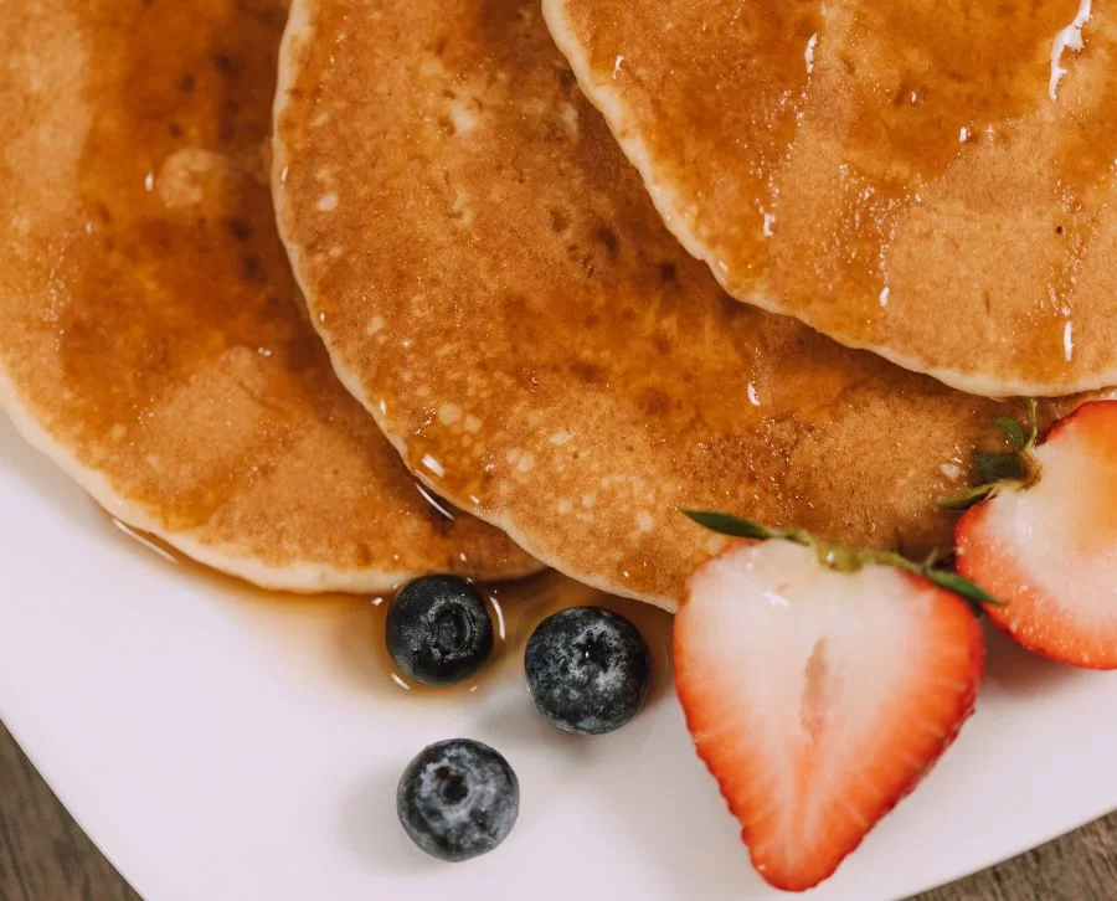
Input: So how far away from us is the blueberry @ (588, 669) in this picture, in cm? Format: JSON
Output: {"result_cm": 19.0}
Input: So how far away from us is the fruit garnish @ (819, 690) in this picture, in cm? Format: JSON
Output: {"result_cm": 17.4}
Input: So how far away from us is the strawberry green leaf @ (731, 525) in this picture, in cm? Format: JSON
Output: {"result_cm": 17.5}
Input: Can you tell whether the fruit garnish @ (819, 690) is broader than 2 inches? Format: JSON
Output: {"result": false}
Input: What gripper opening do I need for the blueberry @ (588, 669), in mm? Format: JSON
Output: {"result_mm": 15}
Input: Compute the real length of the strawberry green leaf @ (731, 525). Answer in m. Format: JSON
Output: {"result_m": 0.011}
